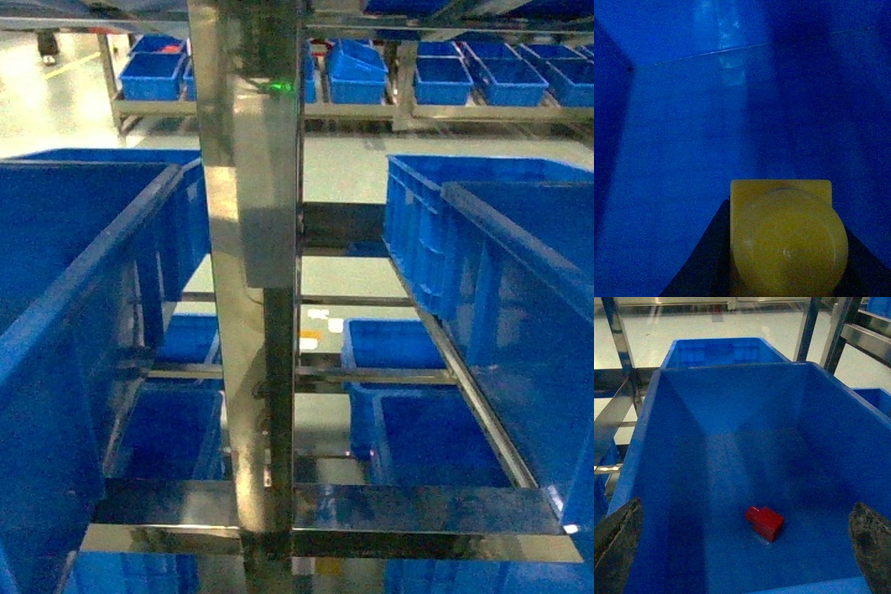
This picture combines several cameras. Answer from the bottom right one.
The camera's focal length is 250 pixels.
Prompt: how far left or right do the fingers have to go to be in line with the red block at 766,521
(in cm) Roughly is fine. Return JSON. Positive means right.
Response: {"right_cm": 6}

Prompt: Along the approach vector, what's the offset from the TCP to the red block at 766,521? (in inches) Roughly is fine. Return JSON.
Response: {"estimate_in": 8}

